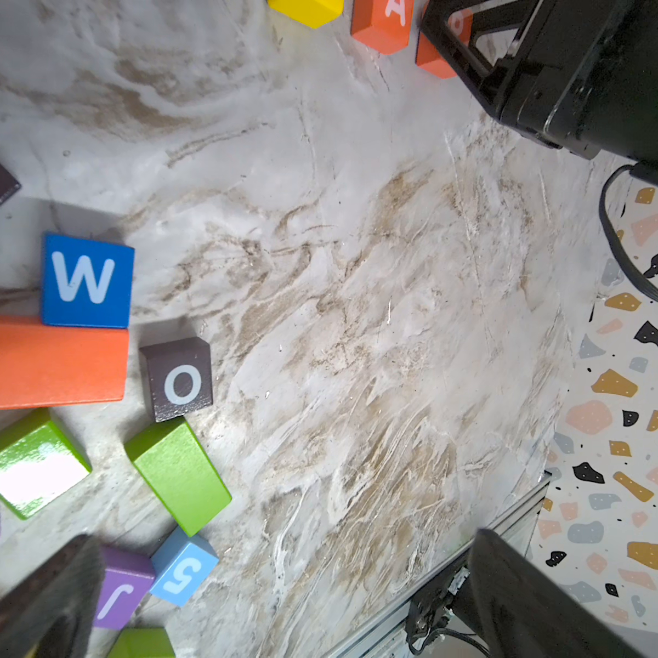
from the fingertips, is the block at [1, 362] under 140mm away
yes
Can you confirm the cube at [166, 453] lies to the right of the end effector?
no
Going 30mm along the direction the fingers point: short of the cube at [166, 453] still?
yes
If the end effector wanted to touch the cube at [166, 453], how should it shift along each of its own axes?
left 56mm; down 34mm; forward 70mm
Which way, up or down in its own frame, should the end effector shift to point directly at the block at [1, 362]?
up
